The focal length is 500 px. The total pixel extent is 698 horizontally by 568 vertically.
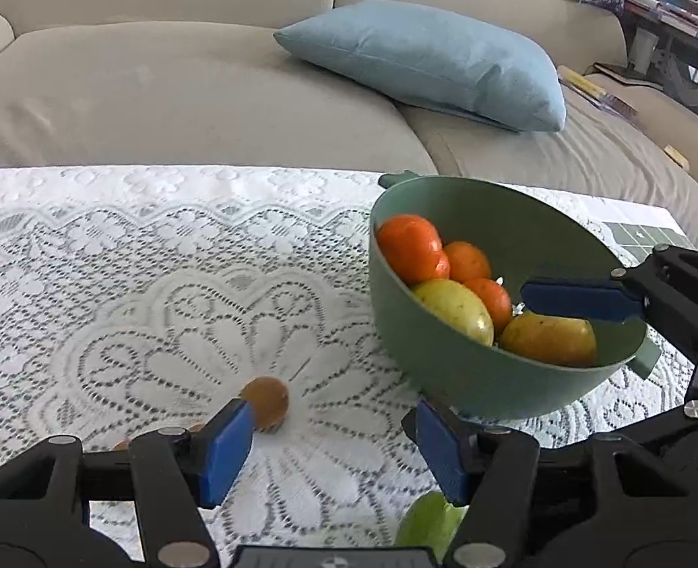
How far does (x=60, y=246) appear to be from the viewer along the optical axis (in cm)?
34.8

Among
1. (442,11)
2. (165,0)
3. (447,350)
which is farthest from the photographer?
(165,0)

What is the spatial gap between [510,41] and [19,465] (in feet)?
2.836

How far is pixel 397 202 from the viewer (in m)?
0.348

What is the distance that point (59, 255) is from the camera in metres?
0.339

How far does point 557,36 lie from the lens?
4.153 ft

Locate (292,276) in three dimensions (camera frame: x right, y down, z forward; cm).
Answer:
(-4.3, -0.5, 37.8)

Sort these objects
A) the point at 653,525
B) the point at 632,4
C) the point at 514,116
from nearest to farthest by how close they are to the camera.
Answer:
the point at 653,525 < the point at 514,116 < the point at 632,4

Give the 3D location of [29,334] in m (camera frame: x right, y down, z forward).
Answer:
(-0.207, 0.032, 0.280)

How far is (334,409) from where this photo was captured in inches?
11.54

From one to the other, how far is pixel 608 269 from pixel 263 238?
0.274m

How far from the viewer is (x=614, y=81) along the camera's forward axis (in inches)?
49.37

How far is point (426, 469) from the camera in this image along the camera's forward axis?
0.893 feet

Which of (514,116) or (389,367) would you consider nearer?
(389,367)

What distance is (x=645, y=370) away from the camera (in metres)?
0.254

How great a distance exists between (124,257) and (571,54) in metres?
1.444

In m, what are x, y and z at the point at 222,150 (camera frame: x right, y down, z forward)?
(-0.135, -0.144, 0.516)

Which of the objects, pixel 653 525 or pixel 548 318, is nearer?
pixel 653 525

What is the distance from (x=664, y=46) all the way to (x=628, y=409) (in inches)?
64.78

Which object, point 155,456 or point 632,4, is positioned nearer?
point 155,456

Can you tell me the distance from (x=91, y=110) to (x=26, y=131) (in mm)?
87

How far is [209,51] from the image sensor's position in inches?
28.47

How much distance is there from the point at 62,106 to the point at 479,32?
63.2 centimetres
